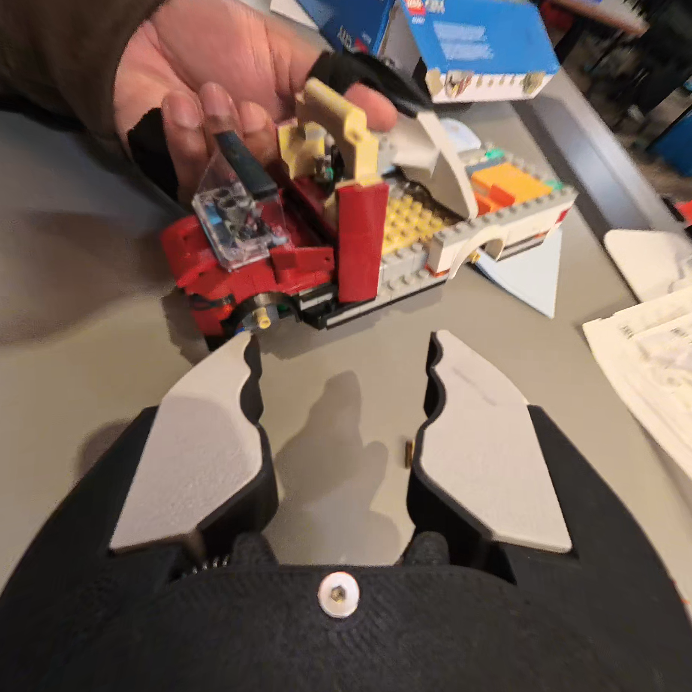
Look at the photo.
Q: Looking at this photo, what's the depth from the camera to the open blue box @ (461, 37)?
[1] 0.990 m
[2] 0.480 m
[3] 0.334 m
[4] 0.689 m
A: [3] 0.334 m
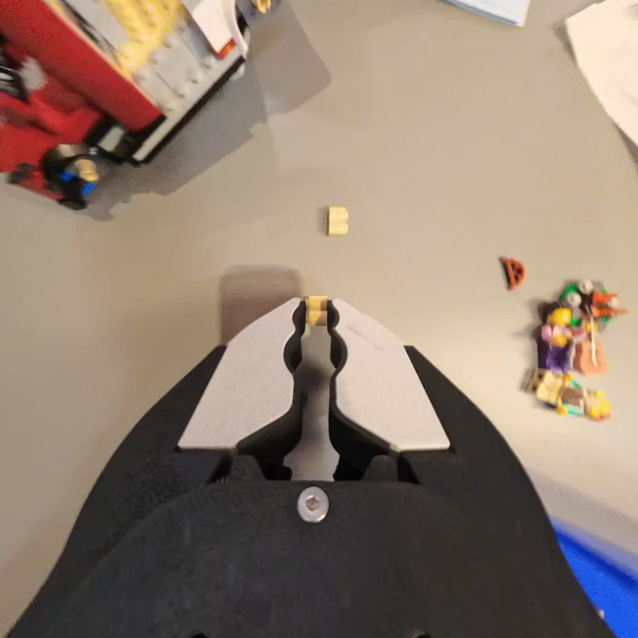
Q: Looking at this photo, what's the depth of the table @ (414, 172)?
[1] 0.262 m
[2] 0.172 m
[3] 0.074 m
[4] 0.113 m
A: [2] 0.172 m
